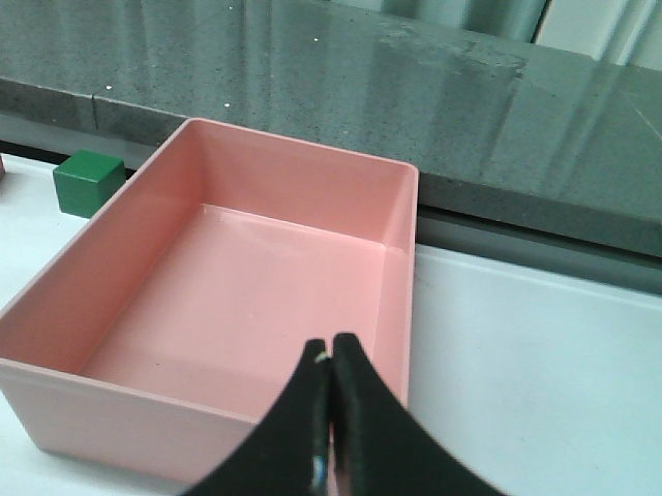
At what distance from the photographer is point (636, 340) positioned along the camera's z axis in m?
0.52

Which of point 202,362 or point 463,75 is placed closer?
point 202,362

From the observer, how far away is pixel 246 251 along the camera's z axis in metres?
0.52

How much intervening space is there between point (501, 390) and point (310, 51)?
21.95 inches

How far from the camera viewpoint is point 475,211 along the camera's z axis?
1.786 ft

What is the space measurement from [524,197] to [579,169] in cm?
11.4

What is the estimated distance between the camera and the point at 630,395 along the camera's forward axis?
0.46m

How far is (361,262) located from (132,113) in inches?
11.28

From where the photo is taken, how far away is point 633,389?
46.3 centimetres

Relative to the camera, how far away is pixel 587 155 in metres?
0.63

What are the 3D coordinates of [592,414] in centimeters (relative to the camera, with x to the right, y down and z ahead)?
(22.2, 15.0, 43.2)

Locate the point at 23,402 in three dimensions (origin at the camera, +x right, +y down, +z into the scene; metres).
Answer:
(-0.174, 0.095, 0.294)

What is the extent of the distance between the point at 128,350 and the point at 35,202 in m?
0.24

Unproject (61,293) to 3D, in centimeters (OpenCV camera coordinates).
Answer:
(-17.7, 3.8, 34.1)

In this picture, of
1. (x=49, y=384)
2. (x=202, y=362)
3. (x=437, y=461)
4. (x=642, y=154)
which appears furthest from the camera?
(x=642, y=154)

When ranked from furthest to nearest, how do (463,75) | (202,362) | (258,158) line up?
(463,75) → (258,158) → (202,362)

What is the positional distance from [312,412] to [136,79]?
1.925ft

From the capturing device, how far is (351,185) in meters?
0.53

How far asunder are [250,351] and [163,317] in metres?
0.08

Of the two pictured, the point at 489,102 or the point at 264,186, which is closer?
the point at 264,186

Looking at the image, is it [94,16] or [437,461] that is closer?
[437,461]

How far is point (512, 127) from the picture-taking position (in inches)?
26.05

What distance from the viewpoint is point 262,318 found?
0.45m
